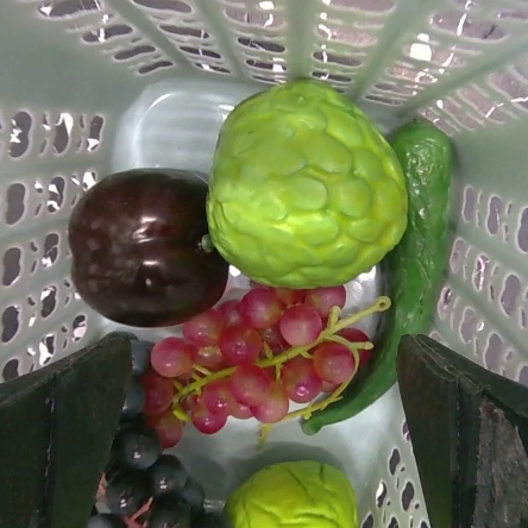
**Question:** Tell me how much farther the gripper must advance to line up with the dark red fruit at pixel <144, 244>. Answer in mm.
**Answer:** 37

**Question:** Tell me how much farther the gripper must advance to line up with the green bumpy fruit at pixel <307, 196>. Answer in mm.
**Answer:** 29

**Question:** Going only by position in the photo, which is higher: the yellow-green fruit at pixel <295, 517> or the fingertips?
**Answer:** the fingertips

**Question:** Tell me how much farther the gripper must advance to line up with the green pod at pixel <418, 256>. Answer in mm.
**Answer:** 52

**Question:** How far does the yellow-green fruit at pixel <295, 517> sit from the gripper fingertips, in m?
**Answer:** 0.106

